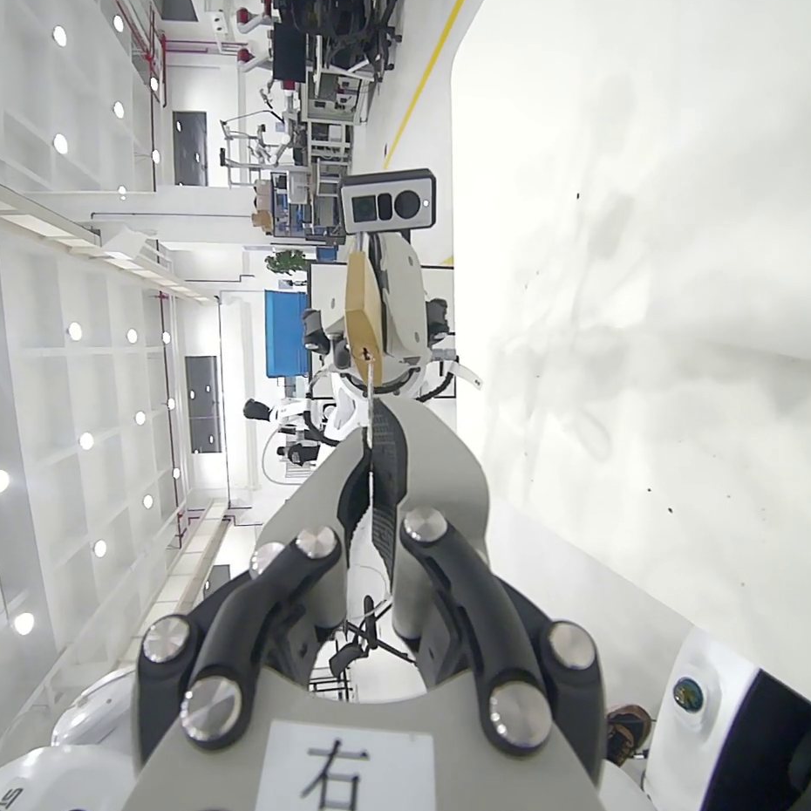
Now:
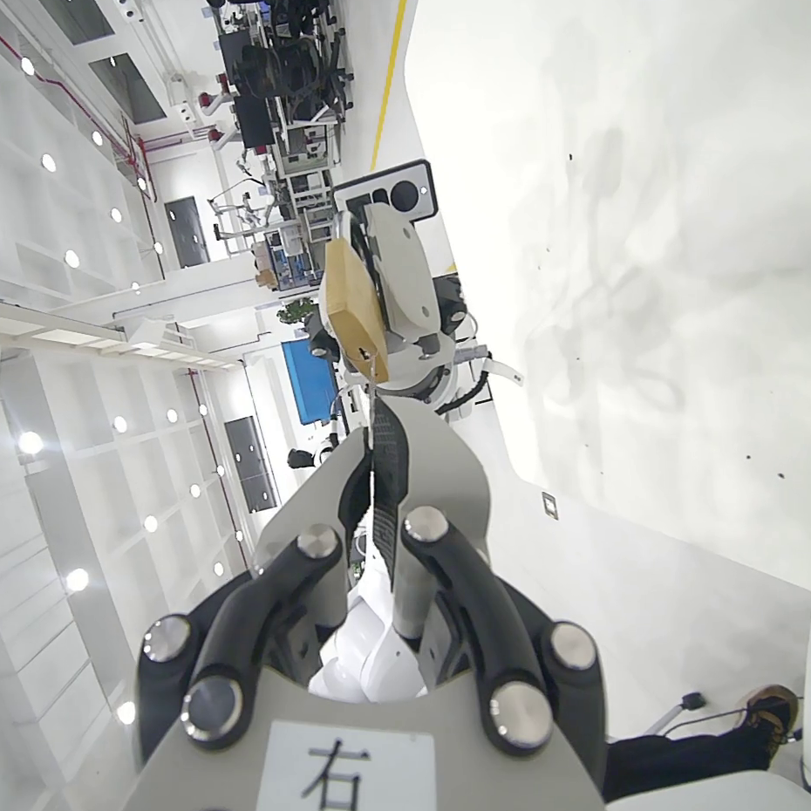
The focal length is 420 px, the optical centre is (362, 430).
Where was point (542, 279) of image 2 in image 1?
[528, 302]
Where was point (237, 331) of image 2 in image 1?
[220, 266]
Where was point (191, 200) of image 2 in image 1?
[202, 115]
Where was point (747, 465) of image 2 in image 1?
[648, 502]
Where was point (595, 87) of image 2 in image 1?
[619, 146]
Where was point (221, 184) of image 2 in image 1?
[238, 108]
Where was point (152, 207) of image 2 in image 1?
[159, 111]
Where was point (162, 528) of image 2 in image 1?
[97, 448]
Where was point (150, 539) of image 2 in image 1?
[82, 456]
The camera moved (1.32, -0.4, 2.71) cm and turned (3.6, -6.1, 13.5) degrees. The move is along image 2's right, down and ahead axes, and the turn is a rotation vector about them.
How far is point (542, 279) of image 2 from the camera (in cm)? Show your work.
In image 1: (528, 302)
Lens distortion: small
Corrected for the turn = (528, 302) rotated by (-3.6, 6.1, -13.5) degrees = (545, 284)
Shift in y = 284 − 279 = 5 px, too small to triangulate
Depth ≈ 38.9 cm
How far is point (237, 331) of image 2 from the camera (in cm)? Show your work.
In image 1: (220, 266)
Lens distortion: small
Corrected for the turn = (220, 266) rotated by (-3.6, 6.1, -13.5) degrees = (241, 331)
Shift in x = 241 − 237 = 4 px, too small to triangulate
Depth ≈ 633.1 cm
